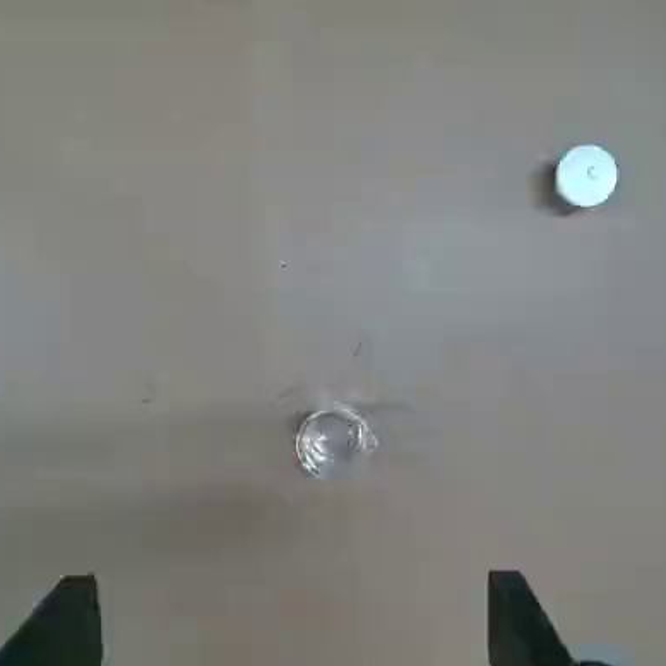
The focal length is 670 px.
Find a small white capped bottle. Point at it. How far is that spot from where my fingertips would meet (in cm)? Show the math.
Where the fingertips would meet: at (299, 577), depth: about 15.6 cm
Small white capped bottle: at (584, 173), depth: about 55.7 cm
Ahead = object depth - fingertip depth = 55.7 - 15.6 = 40.1 cm
Right of the fingertips: about 21.8 cm
Down from the fingertips: about -19.9 cm
Total distance = sqrt(ahead^2 + right^2 + down^2) = sqrt(40.1^2 + 21.8^2 + (-19.9)^2) = 49.8 cm
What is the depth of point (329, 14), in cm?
59.4
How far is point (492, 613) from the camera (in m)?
0.132
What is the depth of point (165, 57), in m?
0.597
